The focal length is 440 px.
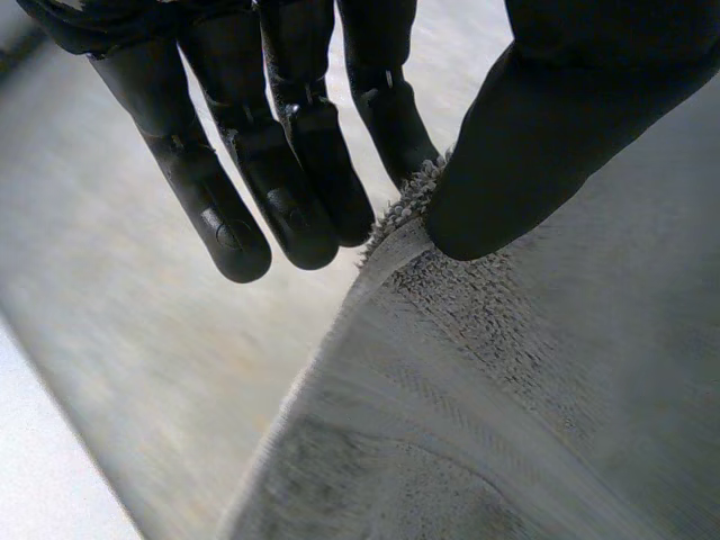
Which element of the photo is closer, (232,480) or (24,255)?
(232,480)

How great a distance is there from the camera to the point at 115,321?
2.435 ft

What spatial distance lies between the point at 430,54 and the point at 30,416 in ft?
2.95

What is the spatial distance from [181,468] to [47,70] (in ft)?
3.19

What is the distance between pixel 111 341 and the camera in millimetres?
730

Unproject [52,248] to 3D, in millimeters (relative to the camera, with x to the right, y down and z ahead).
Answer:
(-587, -49, 832)

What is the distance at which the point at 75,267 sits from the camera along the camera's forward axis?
80.3 centimetres

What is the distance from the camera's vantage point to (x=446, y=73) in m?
0.75

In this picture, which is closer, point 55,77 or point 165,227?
point 165,227

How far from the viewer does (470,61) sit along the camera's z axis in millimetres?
752

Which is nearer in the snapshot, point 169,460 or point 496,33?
point 169,460

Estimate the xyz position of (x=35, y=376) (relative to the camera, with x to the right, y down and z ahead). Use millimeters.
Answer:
(-554, 174, 744)

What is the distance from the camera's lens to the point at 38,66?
40.57 inches

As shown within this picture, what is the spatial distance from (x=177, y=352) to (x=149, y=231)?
24.1 centimetres

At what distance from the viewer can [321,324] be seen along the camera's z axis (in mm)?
652

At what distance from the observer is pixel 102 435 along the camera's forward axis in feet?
2.21

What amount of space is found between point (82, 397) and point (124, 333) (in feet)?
0.39
